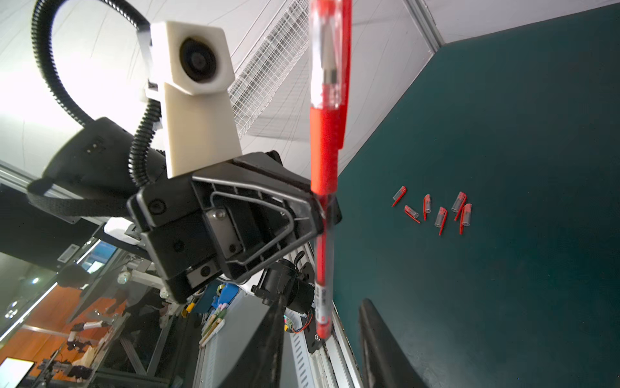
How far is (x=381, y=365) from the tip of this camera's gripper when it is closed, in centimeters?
3.7

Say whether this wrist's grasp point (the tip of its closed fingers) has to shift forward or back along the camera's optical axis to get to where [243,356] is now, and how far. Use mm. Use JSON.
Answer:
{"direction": "back", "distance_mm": 31}

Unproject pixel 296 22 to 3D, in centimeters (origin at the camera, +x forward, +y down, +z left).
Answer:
(56.5, -40.2, 5.5)

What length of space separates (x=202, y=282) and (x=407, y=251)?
36.5 cm

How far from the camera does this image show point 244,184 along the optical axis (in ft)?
0.391

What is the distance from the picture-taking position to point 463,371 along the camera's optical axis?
0.267 m

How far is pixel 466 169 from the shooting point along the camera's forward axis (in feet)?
1.343

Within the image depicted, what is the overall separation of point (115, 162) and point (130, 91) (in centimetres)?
52.8

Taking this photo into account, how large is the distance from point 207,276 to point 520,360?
0.335 metres

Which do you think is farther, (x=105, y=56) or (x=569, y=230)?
(x=105, y=56)

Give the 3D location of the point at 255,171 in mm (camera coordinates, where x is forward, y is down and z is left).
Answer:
(134, -10, 38)

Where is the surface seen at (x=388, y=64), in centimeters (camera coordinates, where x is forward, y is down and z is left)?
(70.0, -37.2, -22.7)

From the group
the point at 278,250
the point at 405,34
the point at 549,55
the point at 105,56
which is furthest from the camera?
the point at 405,34

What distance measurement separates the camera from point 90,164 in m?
0.160

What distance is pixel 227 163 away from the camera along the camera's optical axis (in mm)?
140

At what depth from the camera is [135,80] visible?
1.761ft

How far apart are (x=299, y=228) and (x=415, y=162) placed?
0.471m

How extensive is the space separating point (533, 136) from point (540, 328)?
273mm

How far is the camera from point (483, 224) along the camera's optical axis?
0.339 meters

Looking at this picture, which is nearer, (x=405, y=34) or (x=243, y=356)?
(x=243, y=356)

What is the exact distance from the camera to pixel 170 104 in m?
0.131

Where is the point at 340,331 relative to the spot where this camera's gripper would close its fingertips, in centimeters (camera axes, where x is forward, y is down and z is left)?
(31.8, 20.1, -4.4)

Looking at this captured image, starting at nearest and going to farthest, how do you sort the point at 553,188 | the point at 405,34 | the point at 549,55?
the point at 553,188 → the point at 549,55 → the point at 405,34

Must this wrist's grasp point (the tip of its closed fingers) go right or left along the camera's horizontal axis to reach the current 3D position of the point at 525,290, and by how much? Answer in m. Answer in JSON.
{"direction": "right", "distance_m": 0.253}

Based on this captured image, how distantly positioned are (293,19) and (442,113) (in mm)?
436

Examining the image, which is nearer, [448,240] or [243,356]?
[243,356]

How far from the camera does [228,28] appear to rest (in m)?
0.543
